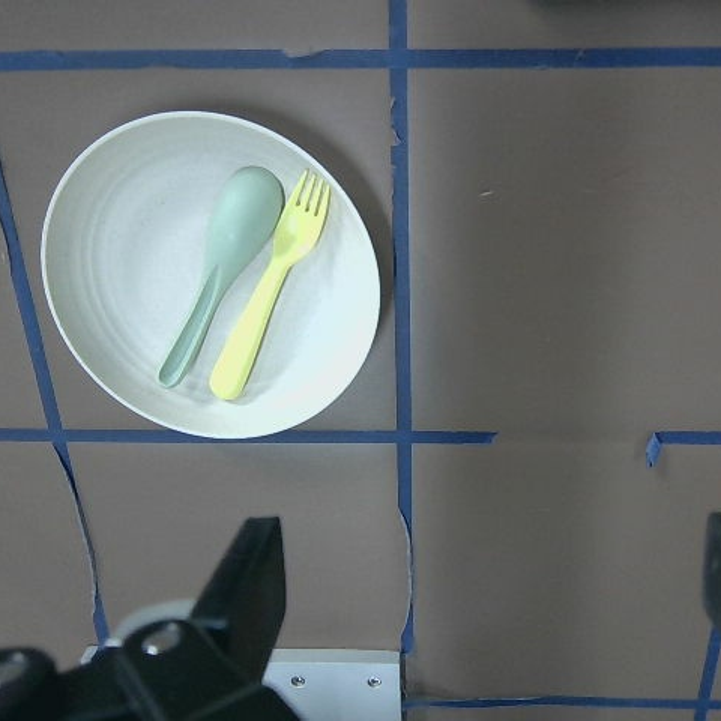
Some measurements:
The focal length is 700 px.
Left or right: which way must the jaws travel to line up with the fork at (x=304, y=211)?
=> Hmm, left.
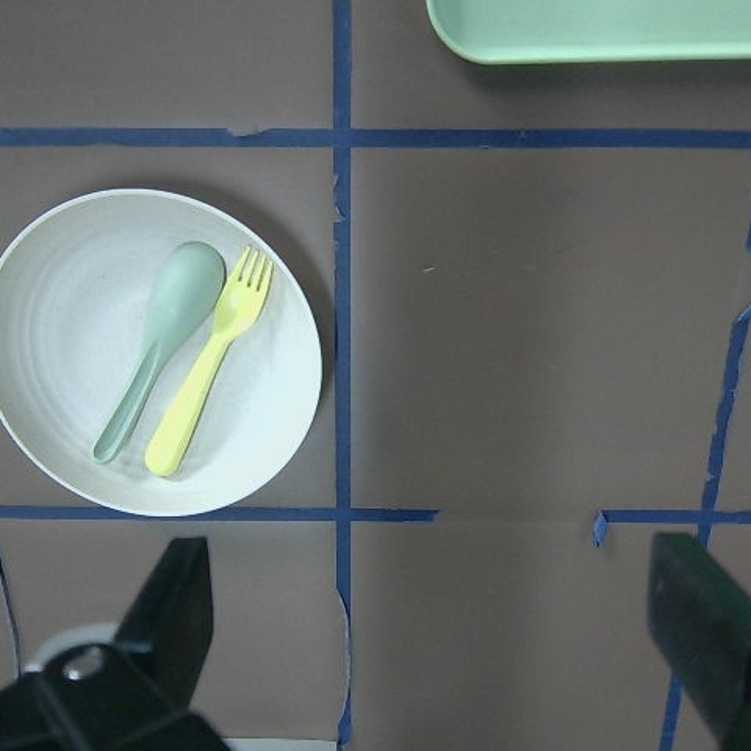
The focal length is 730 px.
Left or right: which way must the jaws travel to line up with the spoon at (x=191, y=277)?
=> Hmm, left.
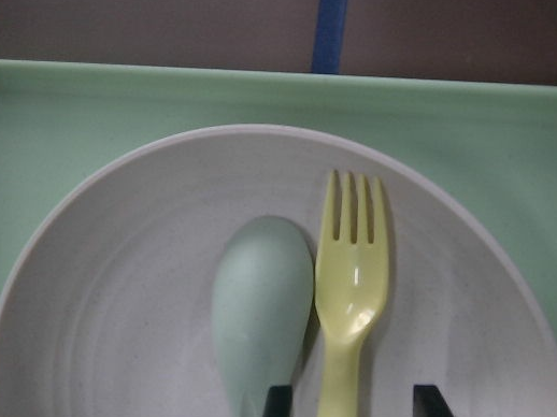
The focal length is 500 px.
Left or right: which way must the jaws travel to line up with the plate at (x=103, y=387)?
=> Hmm, left.
